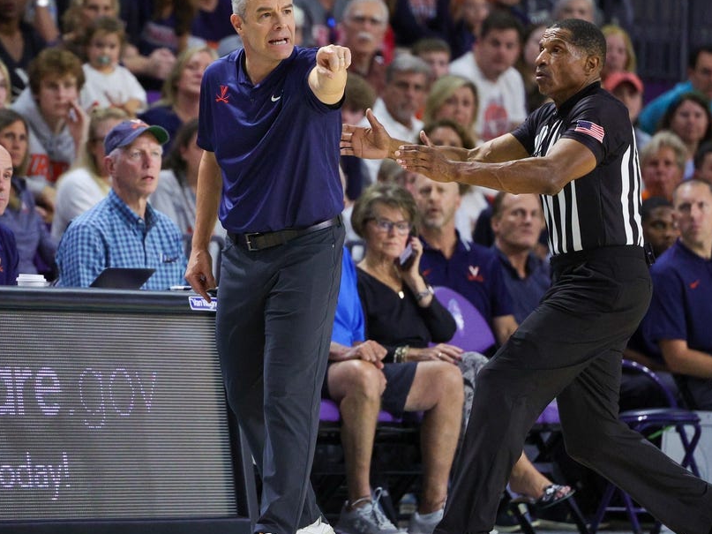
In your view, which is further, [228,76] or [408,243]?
[408,243]

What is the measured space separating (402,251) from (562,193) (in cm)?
443

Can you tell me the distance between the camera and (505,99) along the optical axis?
2261cm

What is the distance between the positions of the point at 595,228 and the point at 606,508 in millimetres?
4790

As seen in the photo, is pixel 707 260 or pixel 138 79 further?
pixel 138 79

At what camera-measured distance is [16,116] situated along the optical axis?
15797 millimetres

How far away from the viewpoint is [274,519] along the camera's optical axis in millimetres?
9819

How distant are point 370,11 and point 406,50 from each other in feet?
5.54

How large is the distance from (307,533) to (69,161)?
7910 millimetres

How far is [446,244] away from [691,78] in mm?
9654

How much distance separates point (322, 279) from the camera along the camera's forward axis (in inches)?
401

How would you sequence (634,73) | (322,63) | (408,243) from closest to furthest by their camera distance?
(322,63)
(408,243)
(634,73)

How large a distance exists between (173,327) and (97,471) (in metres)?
0.78

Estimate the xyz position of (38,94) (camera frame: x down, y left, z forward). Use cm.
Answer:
(-107, 198, 1764)

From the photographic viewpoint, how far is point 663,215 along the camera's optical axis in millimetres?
17255

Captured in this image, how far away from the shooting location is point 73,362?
36.2ft

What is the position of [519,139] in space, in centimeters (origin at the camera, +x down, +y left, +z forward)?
(-50, -64, 1111)

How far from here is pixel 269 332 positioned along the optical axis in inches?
397

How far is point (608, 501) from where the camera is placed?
48.8 ft

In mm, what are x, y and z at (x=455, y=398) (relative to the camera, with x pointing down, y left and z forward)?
(649, -492, 13940)

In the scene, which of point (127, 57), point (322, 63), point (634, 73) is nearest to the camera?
point (322, 63)

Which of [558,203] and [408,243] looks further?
[408,243]

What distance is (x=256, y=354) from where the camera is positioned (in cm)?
1034
